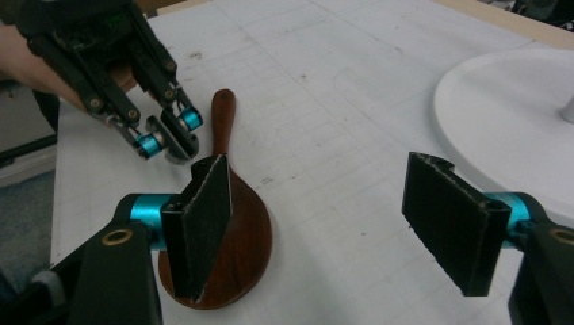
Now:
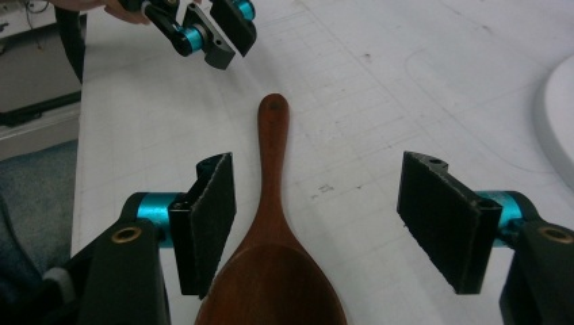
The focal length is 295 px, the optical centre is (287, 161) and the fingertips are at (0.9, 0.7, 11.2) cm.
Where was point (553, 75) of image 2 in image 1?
[441, 80]
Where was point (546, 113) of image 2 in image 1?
[435, 108]
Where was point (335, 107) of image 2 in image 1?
[276, 118]
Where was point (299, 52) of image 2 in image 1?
[248, 77]
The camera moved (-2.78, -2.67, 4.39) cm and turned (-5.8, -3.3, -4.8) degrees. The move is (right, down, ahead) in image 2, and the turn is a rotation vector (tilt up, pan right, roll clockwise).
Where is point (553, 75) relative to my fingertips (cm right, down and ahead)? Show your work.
Match in image 1: (441, 80)
Lens distortion: small
Corrected for the turn = (441, 80) rotated by (5.8, 3.3, 4.8) degrees = (477, 59)
Shift in x = 477 − 553 = -76 px
Pixels from centre = 477 − 287 = 190 px
Depth = (focal length × move right − pixels from centre × move ahead) / shift = (295 × (-2.78) − 190 × 4.39) / (-76) = (-820.1 − 834.1) / (-76) = -1654.2 / (-76) = 21.8 cm
Right of the camera ≈ 19.8 cm
Down from the camera ≈ -6.4 cm
Offset = (right, down, depth) − fingertips = (19.8, -6.4, 21.8) − (0.9, 0.7, 11.2) = (18.9, -7.1, 10.6) cm
Would the fingertips close on that exact spot? no
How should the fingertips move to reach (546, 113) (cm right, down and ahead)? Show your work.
Match in image 1: (435, 108)
Lens distortion: small
Corrected for the turn = (435, 108) rotated by (5.8, 3.3, 4.8) degrees = (466, 88)
Shift in x = 466 − 546 = -80 px
Pixels from centre = 466 − 287 = 179 px
Depth = (focal length × move right − pixels from centre × move ahead) / shift = (295 × (-2.78) − 179 × 4.39) / (-80) = (-820.1 − 785.81) / (-80) = -1605.91 / (-80) = 20.1 cm
Right of the camera ≈ 17.8 cm
Down from the camera ≈ -3.3 cm
Offset = (right, down, depth) − fingertips = (17.8, -3.3, 20.1) − (0.9, 0.7, 11.2) = (16.9, -4.0, 8.9) cm
Would the fingertips close on that exact spot? no
